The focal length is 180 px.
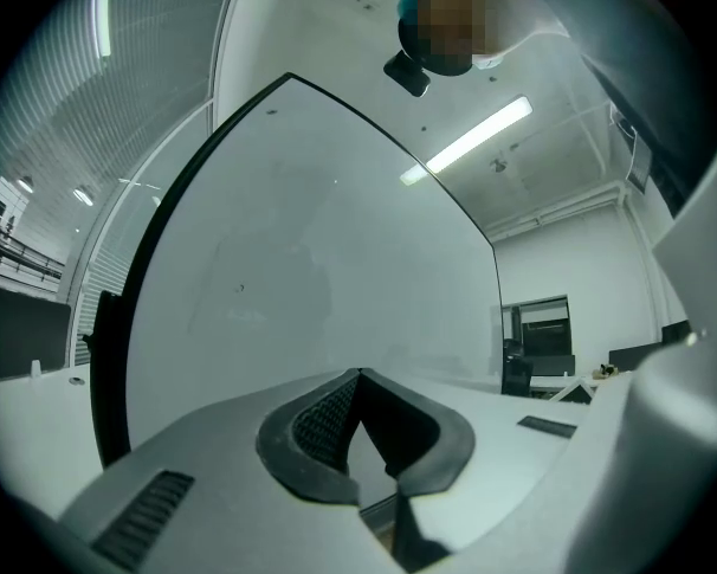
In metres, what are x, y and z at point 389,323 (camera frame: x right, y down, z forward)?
(0.048, 0.057, 0.270)

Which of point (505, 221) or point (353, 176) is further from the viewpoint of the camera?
point (505, 221)

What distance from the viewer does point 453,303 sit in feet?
1.32

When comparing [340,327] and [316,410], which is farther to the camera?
[340,327]

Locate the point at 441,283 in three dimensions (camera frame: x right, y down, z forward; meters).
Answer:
(0.191, -0.007, 0.386)

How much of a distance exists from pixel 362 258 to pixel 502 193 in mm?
3394

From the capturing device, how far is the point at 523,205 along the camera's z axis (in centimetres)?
222.0

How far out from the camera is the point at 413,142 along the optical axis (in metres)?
1.90

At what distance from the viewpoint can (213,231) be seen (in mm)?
154

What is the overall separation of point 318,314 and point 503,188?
345.1 centimetres

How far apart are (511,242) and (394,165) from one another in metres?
3.92

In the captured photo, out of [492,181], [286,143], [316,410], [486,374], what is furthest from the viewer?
[492,181]

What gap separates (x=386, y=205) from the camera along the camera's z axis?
318 millimetres

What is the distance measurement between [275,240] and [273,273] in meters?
0.04

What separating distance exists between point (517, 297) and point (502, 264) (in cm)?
72.7

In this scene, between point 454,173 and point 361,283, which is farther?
point 454,173

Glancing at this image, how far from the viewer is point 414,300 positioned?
0.31 metres

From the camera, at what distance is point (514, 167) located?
1795mm

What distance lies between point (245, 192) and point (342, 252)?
14.6 centimetres

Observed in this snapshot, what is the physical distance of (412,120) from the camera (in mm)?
1638

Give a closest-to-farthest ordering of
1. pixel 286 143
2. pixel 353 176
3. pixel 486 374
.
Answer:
pixel 286 143 < pixel 353 176 < pixel 486 374

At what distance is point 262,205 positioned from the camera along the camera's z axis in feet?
0.62

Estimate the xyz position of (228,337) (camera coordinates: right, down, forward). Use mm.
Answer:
(-126, 50, 150)
